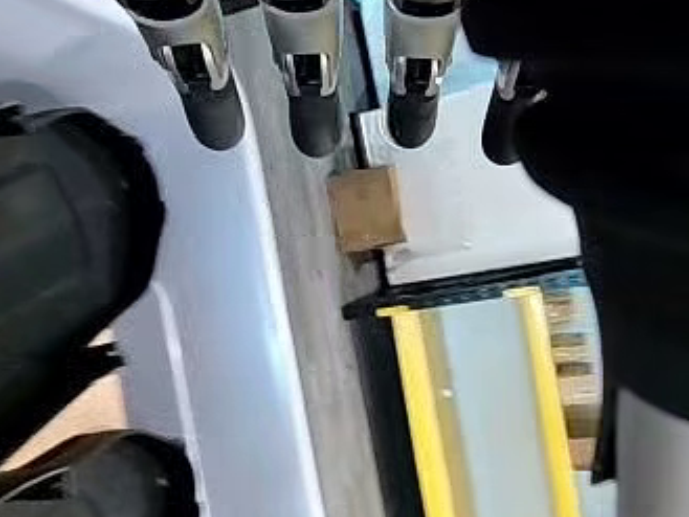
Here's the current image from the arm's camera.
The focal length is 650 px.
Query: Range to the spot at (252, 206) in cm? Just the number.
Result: 47.6
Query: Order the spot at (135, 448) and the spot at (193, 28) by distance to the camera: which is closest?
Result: spot at (193, 28)
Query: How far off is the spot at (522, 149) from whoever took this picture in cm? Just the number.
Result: 7.1
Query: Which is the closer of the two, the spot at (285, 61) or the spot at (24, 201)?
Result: spot at (285, 61)
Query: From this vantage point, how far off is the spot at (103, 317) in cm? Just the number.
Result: 41.5
